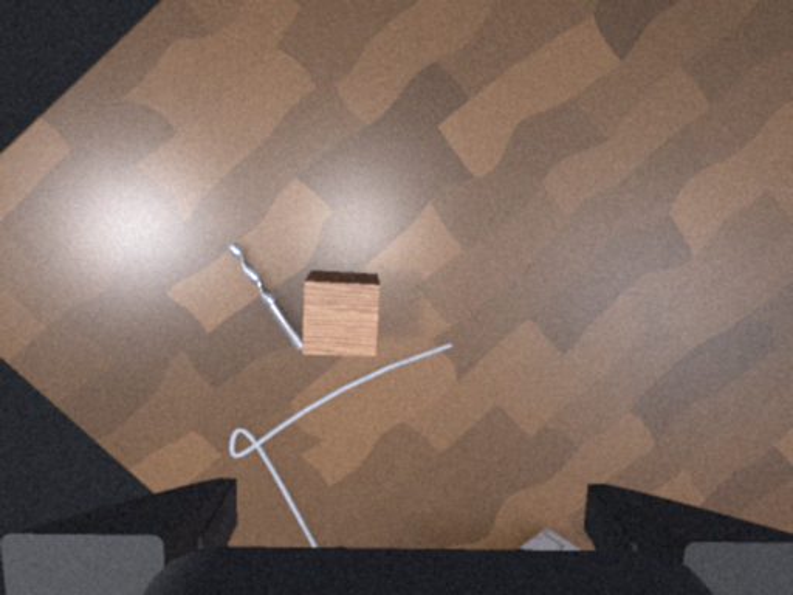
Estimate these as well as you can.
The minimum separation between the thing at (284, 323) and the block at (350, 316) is 0.5 cm.
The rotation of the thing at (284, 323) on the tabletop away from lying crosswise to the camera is 59°.
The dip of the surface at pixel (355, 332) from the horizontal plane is 0°.
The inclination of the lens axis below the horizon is 78°.
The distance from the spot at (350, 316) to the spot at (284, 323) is 6.3 cm.
